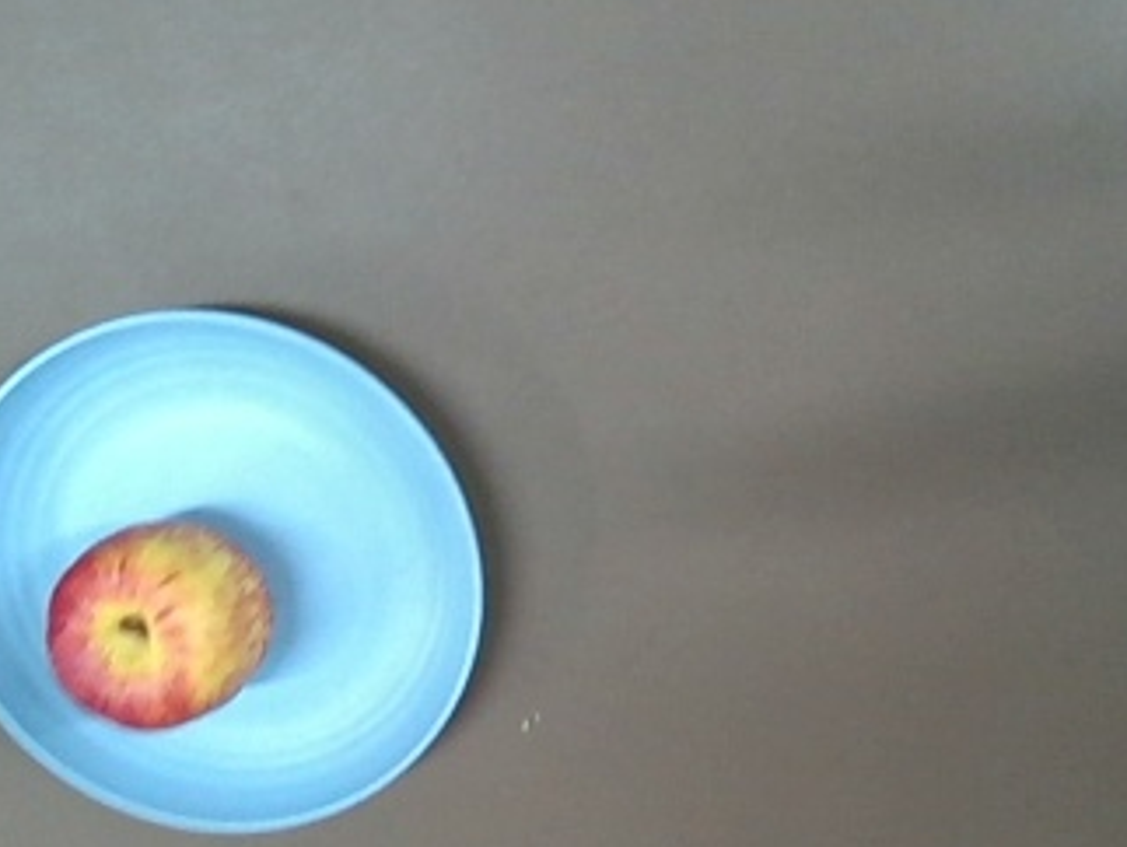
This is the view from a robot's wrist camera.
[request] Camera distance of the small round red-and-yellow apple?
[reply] 45.6cm
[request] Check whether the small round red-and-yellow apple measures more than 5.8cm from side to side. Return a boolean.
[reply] True
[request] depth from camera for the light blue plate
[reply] 49.6cm
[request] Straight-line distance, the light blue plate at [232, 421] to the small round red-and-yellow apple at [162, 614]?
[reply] 8.1cm
